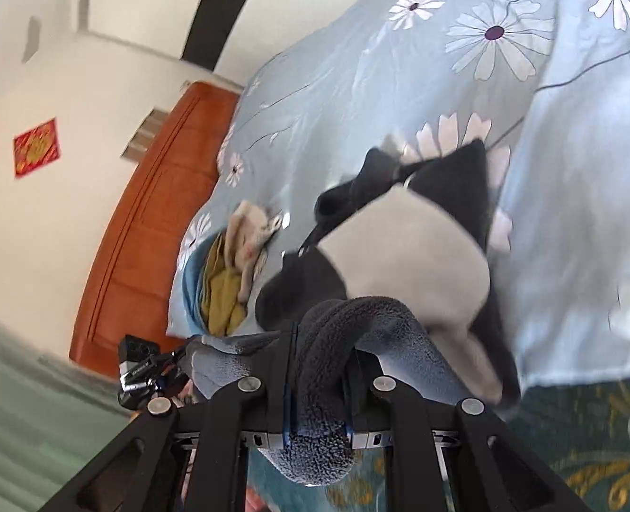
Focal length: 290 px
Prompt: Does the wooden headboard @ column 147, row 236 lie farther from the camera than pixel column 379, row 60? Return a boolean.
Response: True

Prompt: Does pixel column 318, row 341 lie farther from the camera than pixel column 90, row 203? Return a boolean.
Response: False

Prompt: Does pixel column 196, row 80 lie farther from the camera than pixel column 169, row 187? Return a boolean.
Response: True

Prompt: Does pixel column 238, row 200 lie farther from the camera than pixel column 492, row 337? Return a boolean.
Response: True

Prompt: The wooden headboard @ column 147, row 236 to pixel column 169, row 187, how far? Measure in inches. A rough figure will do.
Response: 11 inches

